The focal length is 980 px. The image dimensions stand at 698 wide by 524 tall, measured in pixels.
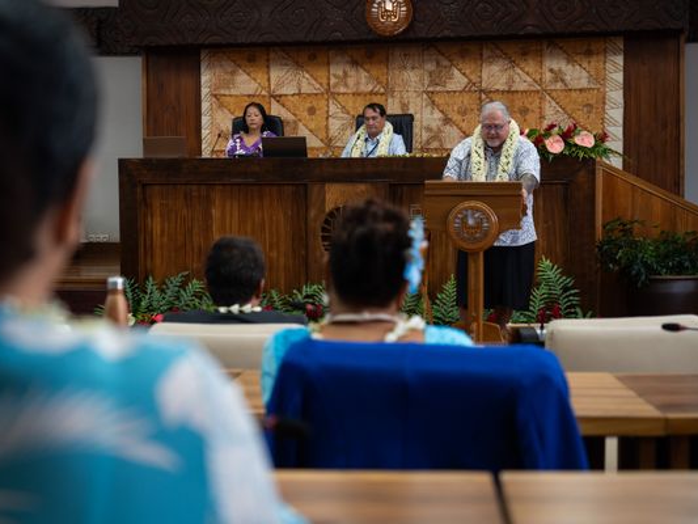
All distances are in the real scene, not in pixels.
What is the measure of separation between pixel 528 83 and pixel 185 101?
3439 millimetres

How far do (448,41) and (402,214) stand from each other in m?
7.98

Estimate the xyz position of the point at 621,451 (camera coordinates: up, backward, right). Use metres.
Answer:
(-0.39, -2.03, 0.56)

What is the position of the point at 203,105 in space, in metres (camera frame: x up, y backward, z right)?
(1.59, -9.98, -1.48)

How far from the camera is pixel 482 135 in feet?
18.0

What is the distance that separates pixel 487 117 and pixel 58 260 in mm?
4888

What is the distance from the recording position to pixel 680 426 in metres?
1.76

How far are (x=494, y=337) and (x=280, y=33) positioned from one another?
220 inches

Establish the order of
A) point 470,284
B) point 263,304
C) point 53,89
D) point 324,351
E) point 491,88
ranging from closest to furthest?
point 53,89 < point 324,351 < point 470,284 < point 263,304 < point 491,88

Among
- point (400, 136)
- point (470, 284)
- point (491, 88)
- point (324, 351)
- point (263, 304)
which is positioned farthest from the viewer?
point (491, 88)

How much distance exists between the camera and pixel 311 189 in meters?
6.43

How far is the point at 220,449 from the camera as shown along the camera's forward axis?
613 mm

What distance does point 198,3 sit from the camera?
9.62 metres

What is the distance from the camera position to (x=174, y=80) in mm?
9985

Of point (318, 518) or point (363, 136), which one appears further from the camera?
point (363, 136)

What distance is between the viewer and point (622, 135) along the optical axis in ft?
30.9

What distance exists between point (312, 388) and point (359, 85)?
845 cm

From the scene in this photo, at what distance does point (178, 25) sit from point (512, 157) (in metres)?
5.26

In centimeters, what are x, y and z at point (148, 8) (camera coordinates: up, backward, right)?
(251, -970, -198)

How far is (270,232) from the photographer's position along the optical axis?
6.51 meters

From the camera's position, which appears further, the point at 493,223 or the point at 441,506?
the point at 493,223

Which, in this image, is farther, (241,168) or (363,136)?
(363,136)

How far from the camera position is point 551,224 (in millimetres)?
6195
